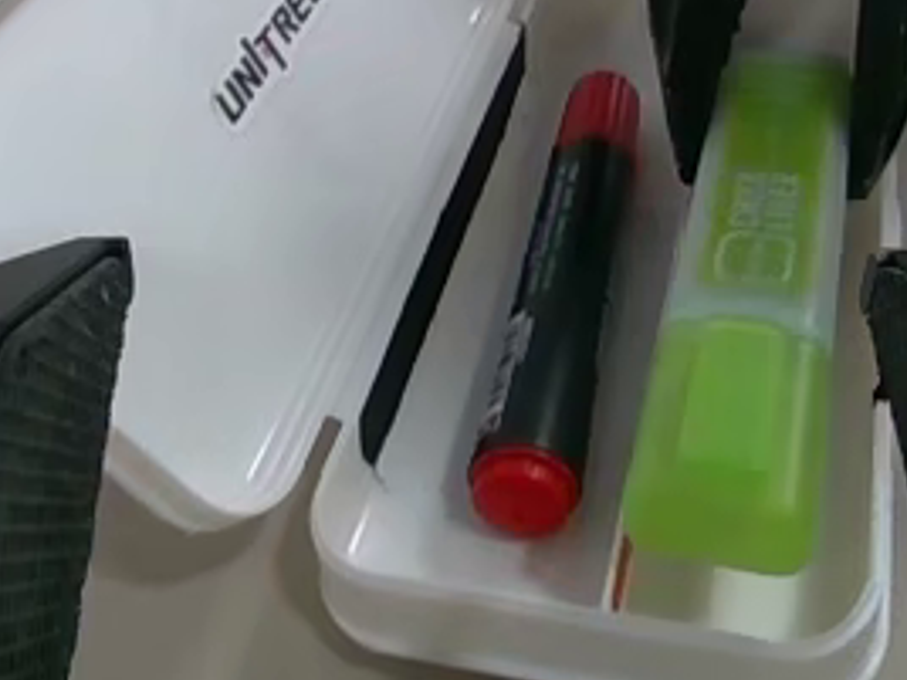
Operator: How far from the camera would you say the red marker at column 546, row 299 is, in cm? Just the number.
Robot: 24.7
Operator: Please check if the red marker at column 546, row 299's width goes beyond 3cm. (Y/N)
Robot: N
